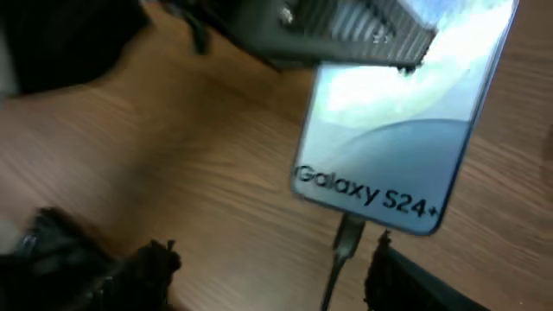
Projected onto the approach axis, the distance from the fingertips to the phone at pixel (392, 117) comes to 5.6 cm.
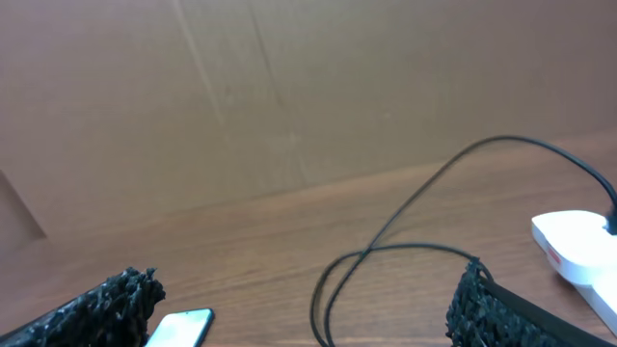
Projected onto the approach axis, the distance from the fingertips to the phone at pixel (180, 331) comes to 18.9 cm.
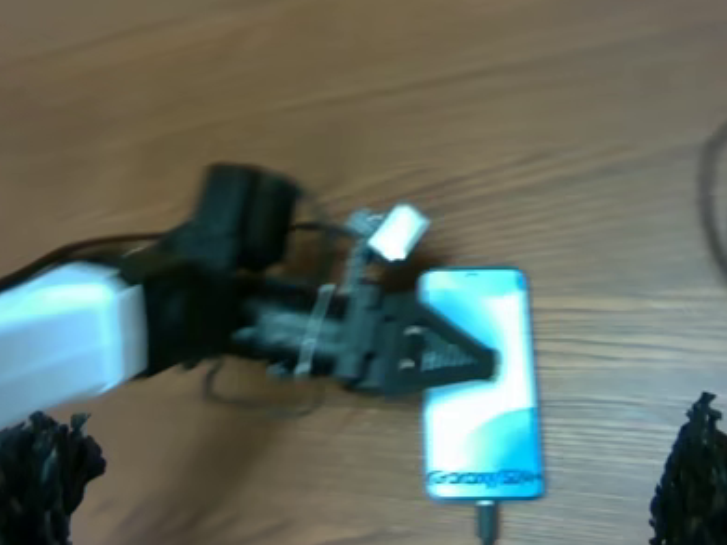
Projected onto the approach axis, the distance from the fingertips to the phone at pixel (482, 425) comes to 24.3 cm.
